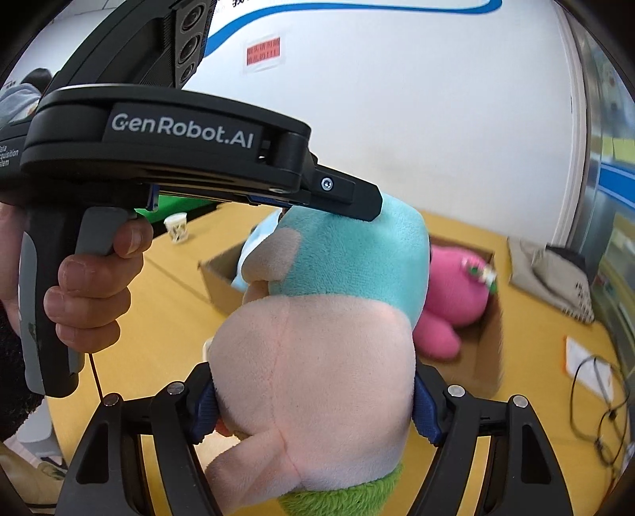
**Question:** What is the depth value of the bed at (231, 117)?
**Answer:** No bed in view.

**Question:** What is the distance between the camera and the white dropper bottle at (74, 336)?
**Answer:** White dropper bottle not visible.

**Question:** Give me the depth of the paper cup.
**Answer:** 619 millimetres.

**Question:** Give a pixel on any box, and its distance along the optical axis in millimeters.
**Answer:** (486, 349), 271 millimetres

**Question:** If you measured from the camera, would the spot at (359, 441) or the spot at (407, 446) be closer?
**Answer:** The spot at (359, 441).

